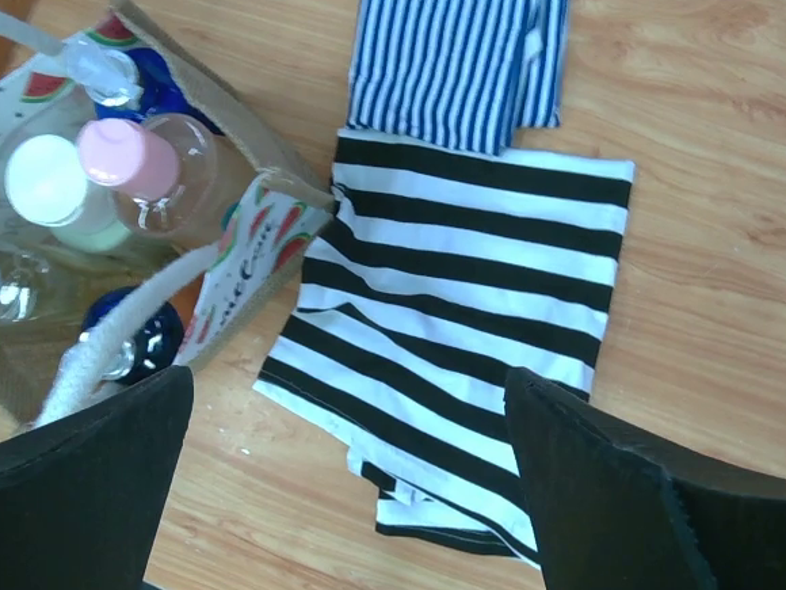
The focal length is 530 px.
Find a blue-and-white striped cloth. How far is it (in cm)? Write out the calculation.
Location: (456, 71)
Edge pixels: (352, 62), (560, 74)
Size in pixels = √((560 - 352)² + (74 - 62)²) = 208 px
True size ≈ 15.1 cm
Distance from the camera = focal length × true size / size in pixels = 530 × 15.1 / 208 = 38.5 cm
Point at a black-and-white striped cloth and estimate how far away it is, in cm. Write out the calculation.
Location: (461, 267)
Edge pixels: (385, 532), (482, 154)
Size in pixels = √((482 - 385)² + (532 - 154)²) = 390 px
True size ≈ 29.3 cm
Distance from the camera = focal length × true size / size in pixels = 530 × 29.3 / 390 = 39.8 cm
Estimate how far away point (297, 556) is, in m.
0.419
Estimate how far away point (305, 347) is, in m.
0.412
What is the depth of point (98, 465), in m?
0.100
